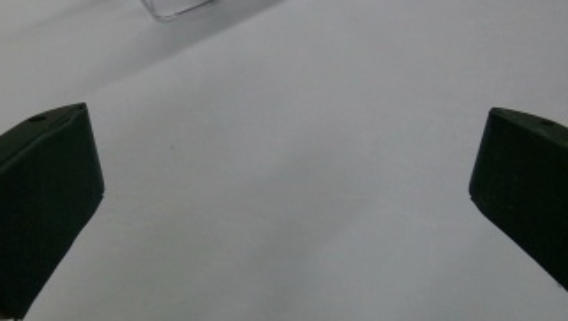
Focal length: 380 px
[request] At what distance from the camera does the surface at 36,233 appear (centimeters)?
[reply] 6.6 centimeters
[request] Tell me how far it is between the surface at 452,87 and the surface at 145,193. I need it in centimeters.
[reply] 18.8 centimeters
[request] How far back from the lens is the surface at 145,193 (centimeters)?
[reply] 18.3 centimeters
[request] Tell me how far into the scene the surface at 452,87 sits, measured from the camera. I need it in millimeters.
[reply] 237 millimeters
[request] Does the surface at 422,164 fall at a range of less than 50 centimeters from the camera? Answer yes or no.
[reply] Yes
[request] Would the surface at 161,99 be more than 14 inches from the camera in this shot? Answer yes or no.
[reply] No
